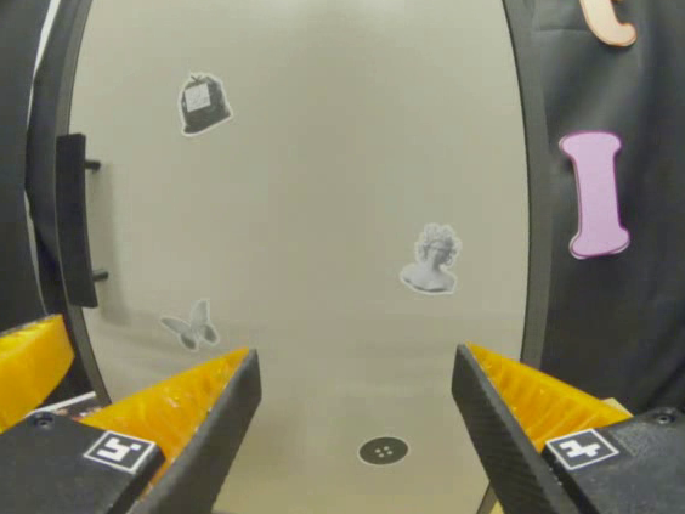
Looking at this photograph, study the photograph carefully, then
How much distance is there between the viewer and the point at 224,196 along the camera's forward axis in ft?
0.83

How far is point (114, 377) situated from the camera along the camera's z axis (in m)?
0.30

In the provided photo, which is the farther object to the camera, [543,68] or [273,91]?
[543,68]

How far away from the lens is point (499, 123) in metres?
0.22

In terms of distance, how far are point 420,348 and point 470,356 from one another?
4.69 inches

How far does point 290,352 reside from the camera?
0.893 feet

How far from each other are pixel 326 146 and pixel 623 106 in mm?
725

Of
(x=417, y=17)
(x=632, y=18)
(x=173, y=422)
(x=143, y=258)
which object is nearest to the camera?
(x=173, y=422)

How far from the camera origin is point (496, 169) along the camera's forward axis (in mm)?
230

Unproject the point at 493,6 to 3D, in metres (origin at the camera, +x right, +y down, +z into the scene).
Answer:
(0.107, -0.193, 0.206)

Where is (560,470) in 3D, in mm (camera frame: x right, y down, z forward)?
(50, 60, 69)

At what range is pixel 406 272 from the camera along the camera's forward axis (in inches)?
9.86

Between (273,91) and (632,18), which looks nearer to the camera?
(273,91)

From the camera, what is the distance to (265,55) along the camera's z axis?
231mm

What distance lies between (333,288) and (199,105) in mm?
171

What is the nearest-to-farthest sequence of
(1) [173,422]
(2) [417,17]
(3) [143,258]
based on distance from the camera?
(1) [173,422]
(2) [417,17]
(3) [143,258]

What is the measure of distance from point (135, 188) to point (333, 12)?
204 mm

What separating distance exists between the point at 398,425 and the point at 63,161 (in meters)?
0.33

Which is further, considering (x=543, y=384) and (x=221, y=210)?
(x=221, y=210)

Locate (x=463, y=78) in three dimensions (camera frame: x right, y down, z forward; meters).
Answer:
(0.079, -0.128, 0.220)

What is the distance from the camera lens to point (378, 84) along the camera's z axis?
227mm

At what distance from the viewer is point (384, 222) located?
245 millimetres

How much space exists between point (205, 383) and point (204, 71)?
0.23 m
